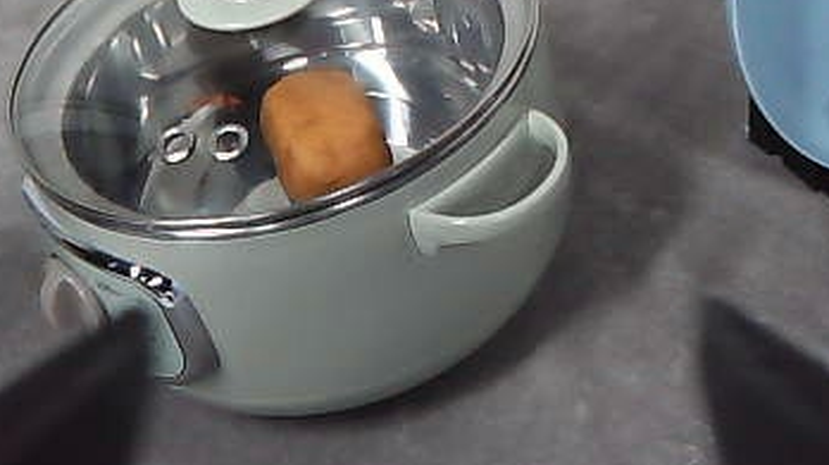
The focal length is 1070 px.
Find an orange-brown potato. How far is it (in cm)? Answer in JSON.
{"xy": [320, 127], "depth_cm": 49.1}
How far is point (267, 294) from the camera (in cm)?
41.1
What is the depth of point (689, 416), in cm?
45.7
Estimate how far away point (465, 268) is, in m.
0.433
